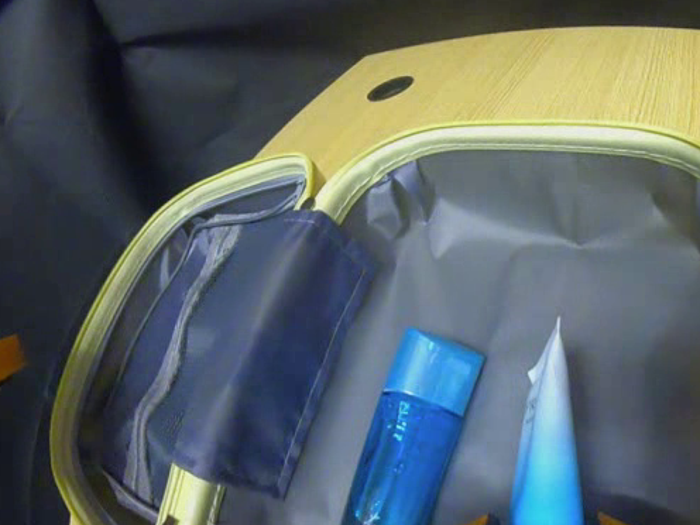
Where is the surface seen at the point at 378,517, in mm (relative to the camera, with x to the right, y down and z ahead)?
(3, 115, 159)

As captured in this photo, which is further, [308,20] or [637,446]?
[308,20]

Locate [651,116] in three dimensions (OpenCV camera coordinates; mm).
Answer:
(201, -132, 261)

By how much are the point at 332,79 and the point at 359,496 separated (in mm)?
629

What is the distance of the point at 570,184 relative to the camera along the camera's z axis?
201 millimetres

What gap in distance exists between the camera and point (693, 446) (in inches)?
4.75

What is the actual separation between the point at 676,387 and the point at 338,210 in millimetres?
194

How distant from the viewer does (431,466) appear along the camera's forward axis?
0.17 metres

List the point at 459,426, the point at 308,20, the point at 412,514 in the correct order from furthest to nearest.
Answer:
the point at 308,20 > the point at 459,426 > the point at 412,514

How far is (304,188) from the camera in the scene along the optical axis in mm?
274

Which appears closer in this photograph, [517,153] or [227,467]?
[227,467]

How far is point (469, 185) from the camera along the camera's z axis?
0.802 ft

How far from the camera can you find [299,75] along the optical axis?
25.38 inches

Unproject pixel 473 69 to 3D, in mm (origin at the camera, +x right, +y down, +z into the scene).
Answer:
(103, -225, 415)

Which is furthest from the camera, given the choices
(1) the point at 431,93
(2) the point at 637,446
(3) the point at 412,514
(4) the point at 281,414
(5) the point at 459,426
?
(1) the point at 431,93

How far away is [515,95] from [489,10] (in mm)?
170

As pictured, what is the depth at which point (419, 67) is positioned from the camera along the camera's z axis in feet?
1.56

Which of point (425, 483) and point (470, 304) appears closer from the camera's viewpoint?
point (425, 483)

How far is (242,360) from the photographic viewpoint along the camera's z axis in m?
0.20

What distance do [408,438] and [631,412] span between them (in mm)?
94

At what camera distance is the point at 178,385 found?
27.3 centimetres

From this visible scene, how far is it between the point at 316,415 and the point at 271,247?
10.0 cm

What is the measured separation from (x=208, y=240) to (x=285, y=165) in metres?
0.10
